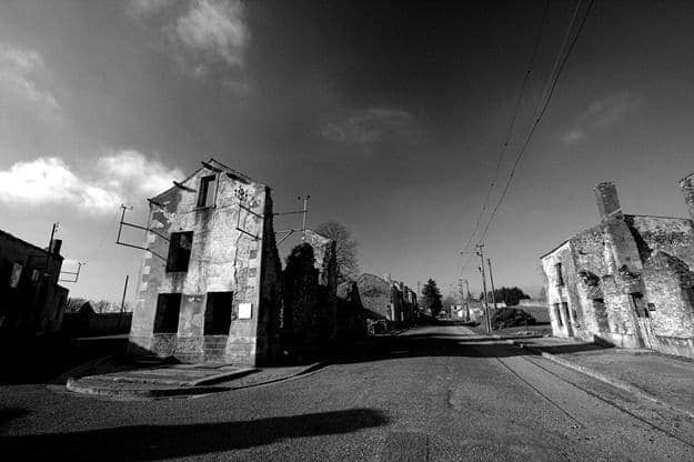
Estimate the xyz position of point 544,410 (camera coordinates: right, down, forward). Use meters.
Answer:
(3.80, 3.45, 6.04)

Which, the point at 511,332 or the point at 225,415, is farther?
the point at 511,332

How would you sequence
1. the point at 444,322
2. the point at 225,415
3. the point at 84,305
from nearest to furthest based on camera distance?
the point at 225,415, the point at 84,305, the point at 444,322

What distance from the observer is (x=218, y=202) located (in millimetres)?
13742

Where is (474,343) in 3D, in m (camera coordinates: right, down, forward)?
(8.45, 7.46, 20.80)

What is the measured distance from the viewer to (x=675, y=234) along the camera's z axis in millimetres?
16469

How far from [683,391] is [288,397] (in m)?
9.15

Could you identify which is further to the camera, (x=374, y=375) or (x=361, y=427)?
(x=374, y=375)

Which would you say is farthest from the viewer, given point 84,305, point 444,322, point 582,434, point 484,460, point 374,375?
point 444,322

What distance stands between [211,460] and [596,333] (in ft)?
71.6

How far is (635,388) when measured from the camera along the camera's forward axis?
24.8 ft

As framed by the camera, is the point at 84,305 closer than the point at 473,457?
No

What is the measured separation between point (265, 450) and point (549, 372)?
10.2m

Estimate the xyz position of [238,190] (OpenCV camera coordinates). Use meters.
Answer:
(-4.73, -1.76, 13.66)

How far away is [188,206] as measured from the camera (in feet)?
46.1

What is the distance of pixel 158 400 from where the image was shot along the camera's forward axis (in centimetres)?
694

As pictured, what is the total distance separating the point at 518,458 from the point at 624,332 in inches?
674

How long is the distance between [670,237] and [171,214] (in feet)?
82.1

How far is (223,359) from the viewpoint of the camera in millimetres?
11633

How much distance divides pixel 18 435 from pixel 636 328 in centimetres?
2163

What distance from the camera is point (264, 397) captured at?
720 centimetres

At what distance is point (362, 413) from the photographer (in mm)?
5699

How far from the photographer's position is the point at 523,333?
1043 inches
